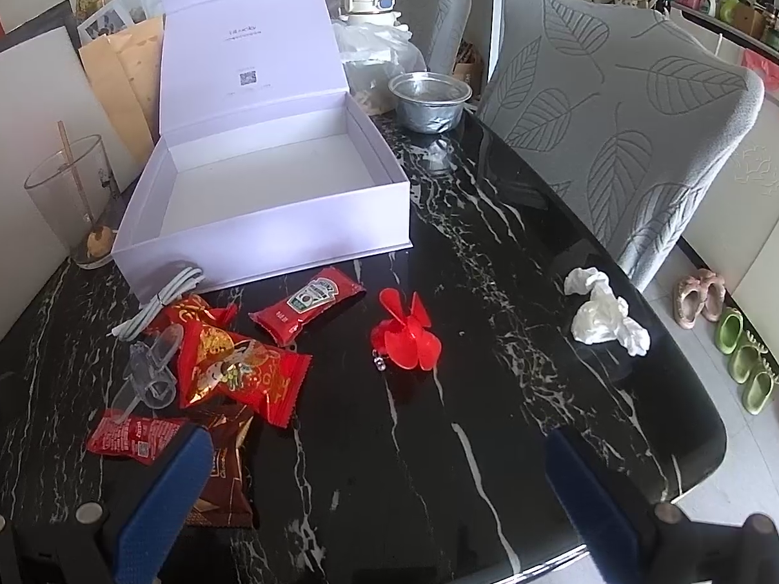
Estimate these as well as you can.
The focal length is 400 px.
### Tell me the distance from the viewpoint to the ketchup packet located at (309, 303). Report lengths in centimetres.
26.7 cm.

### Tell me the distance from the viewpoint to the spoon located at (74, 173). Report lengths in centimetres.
24.7 cm.

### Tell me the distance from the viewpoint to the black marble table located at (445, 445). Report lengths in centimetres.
20.8 cm.

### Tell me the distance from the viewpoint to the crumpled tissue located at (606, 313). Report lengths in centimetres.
23.5 cm.

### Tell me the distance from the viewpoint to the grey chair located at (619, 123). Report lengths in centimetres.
39.1 cm.

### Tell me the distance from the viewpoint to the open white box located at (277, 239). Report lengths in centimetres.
27.5 cm.

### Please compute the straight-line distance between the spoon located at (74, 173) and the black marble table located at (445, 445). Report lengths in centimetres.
35.4 cm.

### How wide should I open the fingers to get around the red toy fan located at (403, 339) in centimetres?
3.7 cm.

